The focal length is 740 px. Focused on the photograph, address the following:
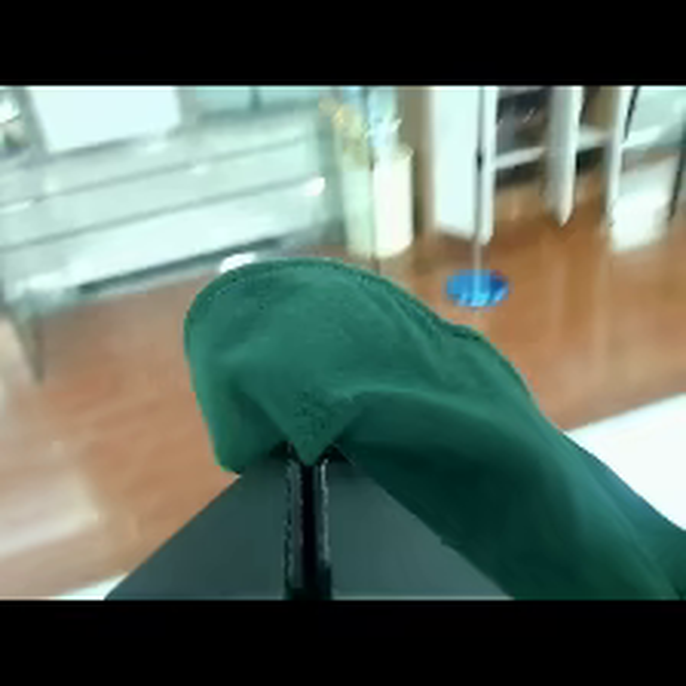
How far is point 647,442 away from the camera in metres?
0.950

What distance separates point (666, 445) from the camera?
943 mm

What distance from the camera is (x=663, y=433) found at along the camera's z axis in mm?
960

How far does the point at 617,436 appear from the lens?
965 mm
